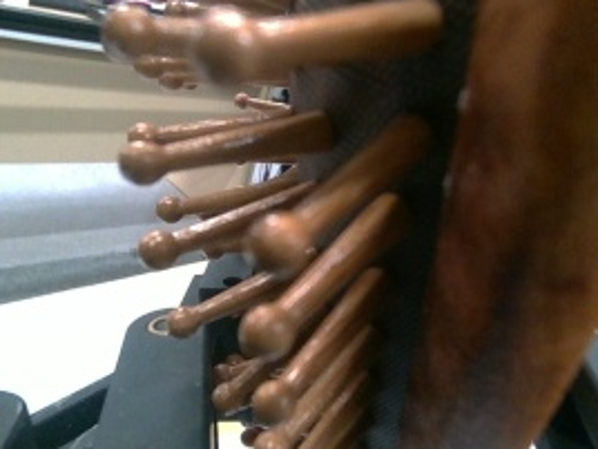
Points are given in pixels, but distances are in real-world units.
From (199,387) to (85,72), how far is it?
153.9 centimetres

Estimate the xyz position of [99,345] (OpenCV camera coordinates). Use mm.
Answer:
(-167, 101, 402)

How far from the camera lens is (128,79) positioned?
1.494m

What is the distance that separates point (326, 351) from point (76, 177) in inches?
68.04

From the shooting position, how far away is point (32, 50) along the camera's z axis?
1.297 metres

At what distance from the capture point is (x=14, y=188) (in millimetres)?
1504

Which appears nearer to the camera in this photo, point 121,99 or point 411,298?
point 411,298

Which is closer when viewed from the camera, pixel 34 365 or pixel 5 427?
pixel 5 427

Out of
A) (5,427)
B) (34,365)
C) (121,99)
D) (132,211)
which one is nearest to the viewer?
(5,427)

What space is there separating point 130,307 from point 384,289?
0.442 m

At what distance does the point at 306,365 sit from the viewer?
63 millimetres

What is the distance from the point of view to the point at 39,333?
1.341 ft

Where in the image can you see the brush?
[525,231]

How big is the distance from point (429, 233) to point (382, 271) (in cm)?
1.1

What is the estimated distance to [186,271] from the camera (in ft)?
1.838

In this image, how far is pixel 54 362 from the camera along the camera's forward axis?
0.372 meters

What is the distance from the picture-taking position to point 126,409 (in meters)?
0.062

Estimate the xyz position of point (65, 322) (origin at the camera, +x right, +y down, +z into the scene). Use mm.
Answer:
(-207, 87, 429)
